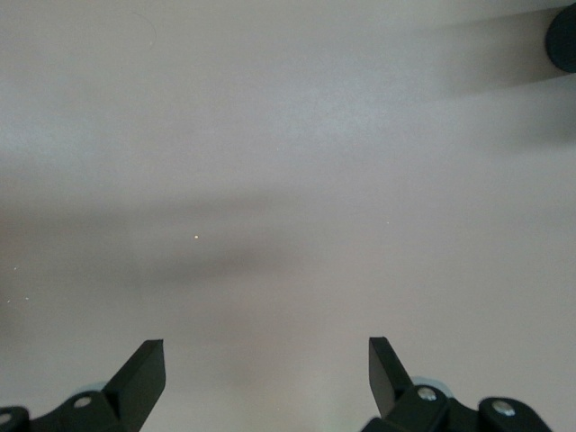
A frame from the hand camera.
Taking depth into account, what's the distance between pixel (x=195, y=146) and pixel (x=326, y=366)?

It comes to 43.7 centimetres.

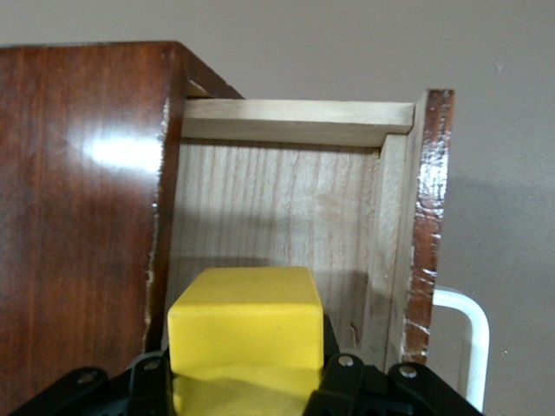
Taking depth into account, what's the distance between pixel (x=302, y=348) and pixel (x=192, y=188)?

It comes to 10.9 centimetres.

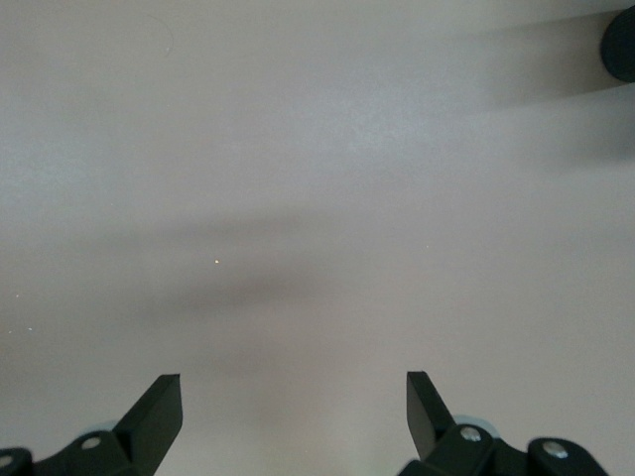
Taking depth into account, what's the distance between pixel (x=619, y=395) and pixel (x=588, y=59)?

It comes to 51.6 centimetres.

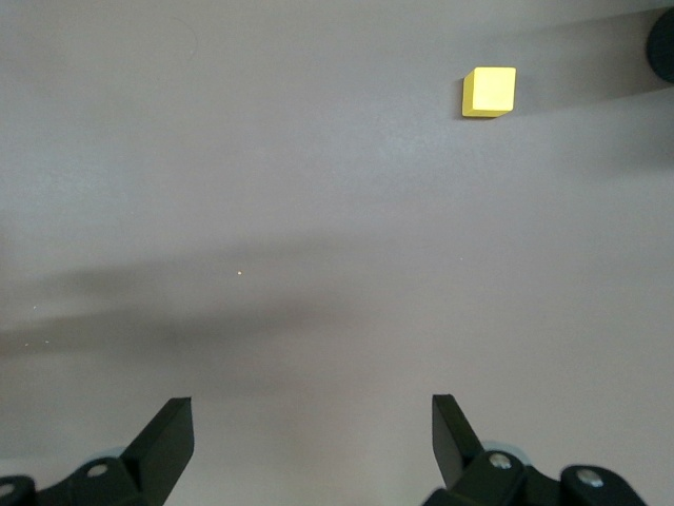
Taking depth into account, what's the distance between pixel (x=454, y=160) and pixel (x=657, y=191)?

It comes to 27.7 centimetres.

